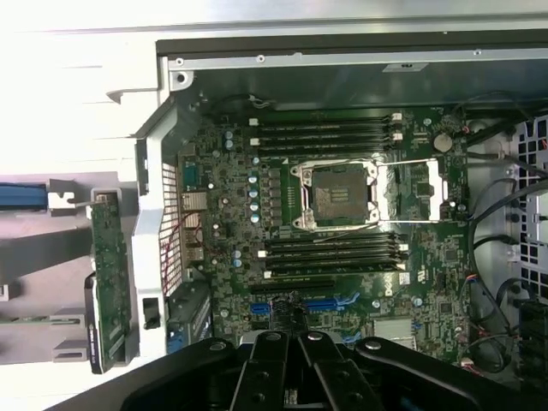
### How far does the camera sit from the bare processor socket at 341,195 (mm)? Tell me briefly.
Close to 358 millimeters.

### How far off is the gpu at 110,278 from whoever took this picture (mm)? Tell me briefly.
It's roughly 313 millimeters from the lens.

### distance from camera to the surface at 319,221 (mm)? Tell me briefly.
360 millimeters, roughly.

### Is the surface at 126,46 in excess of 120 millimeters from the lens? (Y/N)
Y

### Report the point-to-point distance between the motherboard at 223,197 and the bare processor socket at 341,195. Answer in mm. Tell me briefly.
Around 125 millimeters, point to point.

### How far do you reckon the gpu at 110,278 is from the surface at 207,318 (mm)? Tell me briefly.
Roughly 99 millimeters.

